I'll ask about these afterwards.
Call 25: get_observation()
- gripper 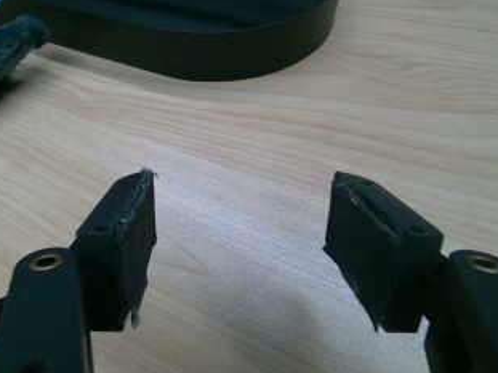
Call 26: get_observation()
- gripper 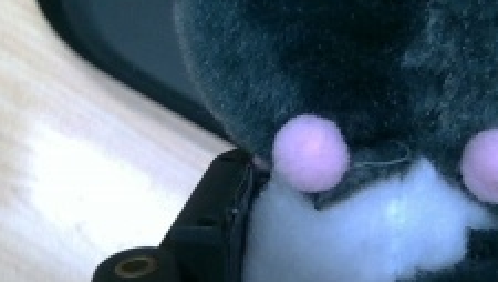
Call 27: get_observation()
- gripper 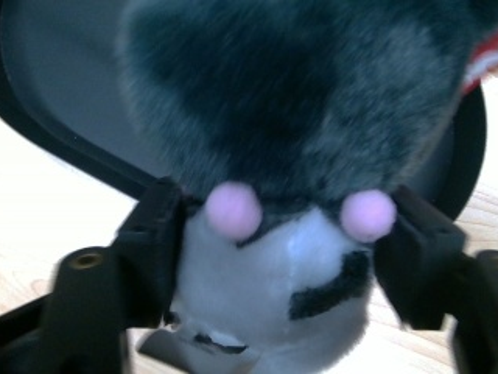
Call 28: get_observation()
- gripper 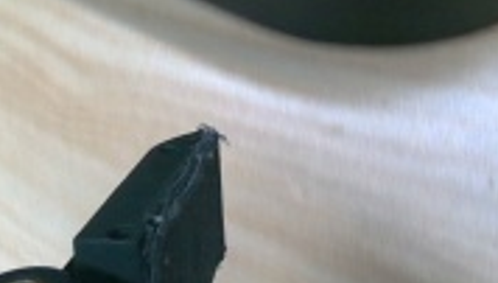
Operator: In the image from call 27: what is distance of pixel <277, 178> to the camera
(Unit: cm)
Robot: 7.8 centimeters.
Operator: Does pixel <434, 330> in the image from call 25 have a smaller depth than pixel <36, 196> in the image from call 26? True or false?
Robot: True.
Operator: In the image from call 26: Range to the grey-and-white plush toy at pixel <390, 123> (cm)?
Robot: 7.1 centimeters.
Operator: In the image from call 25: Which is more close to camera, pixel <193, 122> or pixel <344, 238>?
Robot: Pixel <344, 238>.
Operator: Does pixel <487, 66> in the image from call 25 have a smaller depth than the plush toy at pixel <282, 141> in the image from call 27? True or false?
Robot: False.
